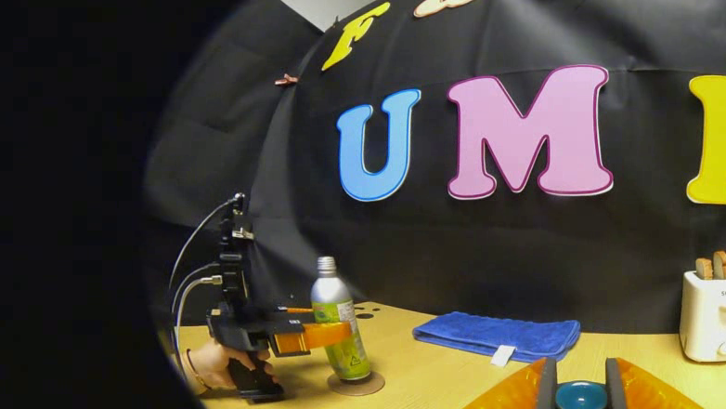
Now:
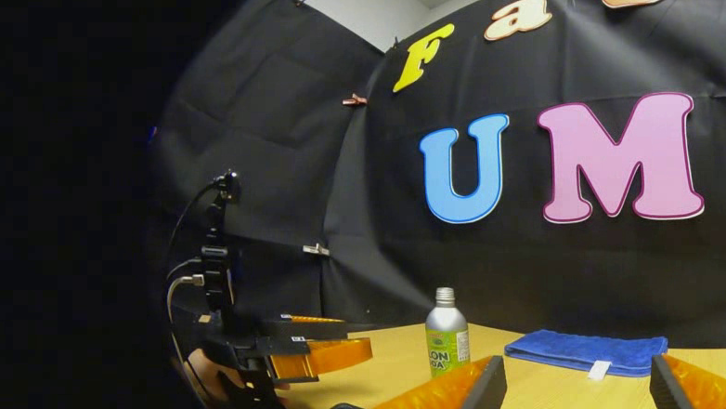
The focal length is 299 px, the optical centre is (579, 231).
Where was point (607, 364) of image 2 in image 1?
[511, 349]
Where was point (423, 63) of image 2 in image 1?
[353, 41]
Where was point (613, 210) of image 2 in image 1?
[517, 185]
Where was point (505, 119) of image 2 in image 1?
[417, 94]
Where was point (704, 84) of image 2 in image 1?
[624, 57]
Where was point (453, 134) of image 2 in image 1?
[368, 110]
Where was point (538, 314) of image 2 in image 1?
[447, 297]
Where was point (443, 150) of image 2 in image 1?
[357, 126]
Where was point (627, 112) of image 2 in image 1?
[538, 84]
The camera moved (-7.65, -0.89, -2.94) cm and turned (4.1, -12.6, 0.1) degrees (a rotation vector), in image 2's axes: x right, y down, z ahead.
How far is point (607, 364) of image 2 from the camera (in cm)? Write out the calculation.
Match in image 1: (511, 349)
Lens distortion: too large to triangulate
Depth ≈ 60.0 cm
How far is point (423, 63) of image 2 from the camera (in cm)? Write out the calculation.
Match in image 1: (353, 41)
Lens distortion: too large to triangulate
Depth ≈ 102.8 cm
